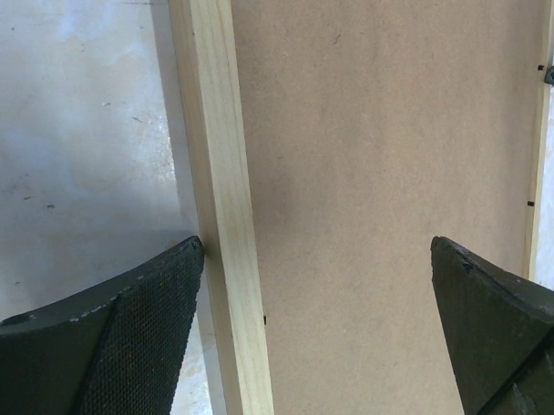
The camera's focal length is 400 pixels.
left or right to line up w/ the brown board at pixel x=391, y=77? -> Right
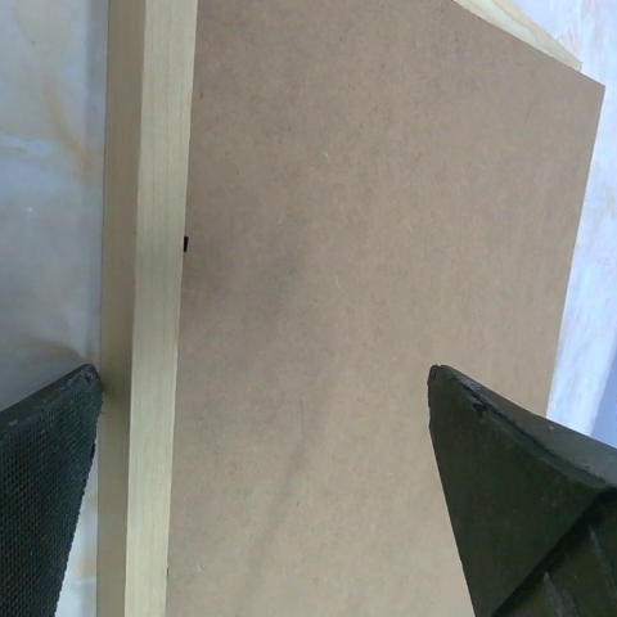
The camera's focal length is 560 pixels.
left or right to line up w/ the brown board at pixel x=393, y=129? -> Right
